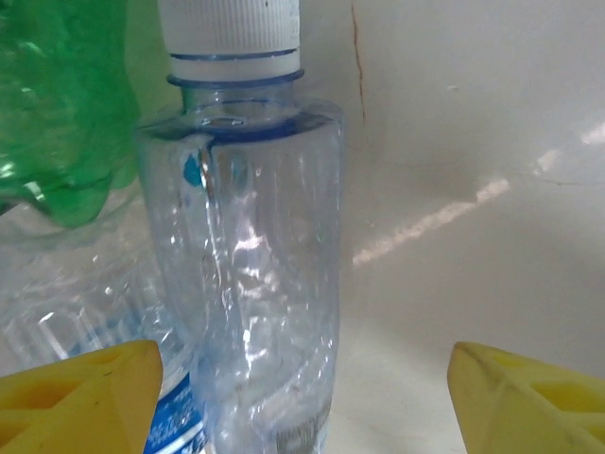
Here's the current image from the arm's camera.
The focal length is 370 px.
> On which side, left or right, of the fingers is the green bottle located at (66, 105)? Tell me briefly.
The green bottle located at (66, 105)? left.
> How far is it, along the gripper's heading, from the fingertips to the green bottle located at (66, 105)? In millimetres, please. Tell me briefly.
About 25 mm, forward only.
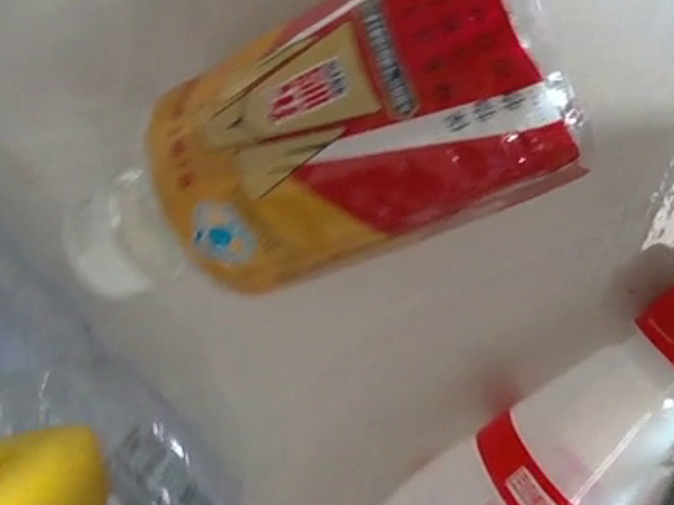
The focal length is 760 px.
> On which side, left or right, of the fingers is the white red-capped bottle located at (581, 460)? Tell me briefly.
The white red-capped bottle located at (581, 460)? right.
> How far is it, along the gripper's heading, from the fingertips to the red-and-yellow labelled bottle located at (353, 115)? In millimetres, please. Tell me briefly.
About 76 mm, forward only.
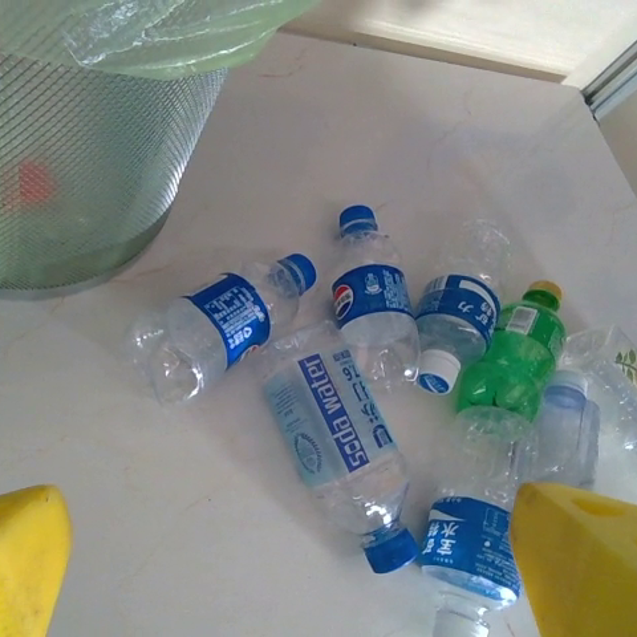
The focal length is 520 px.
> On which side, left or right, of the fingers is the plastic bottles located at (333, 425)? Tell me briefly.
The plastic bottles located at (333, 425)? right.
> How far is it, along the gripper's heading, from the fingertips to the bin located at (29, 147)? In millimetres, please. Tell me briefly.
About 153 mm, forward only.
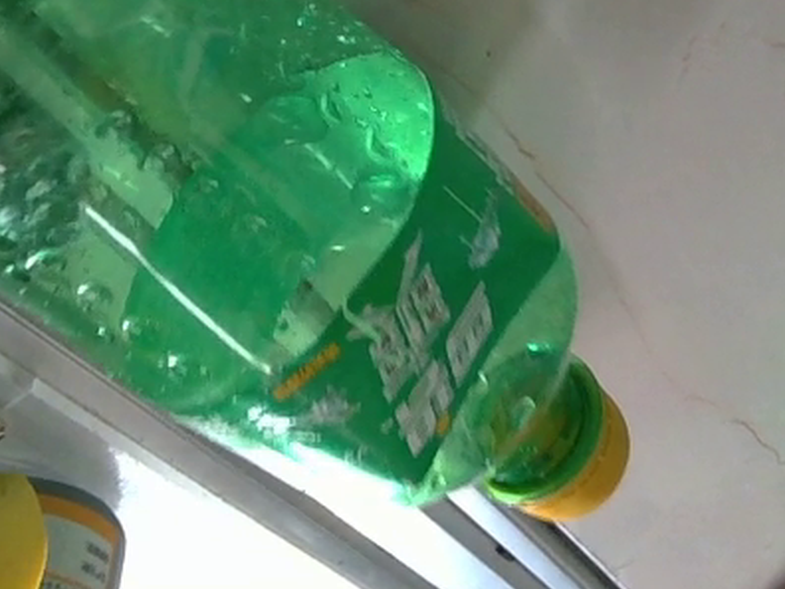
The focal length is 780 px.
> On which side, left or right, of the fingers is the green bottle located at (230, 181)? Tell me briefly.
The green bottle located at (230, 181)? left.
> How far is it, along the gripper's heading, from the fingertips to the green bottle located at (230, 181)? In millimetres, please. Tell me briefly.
About 16 mm, forward only.
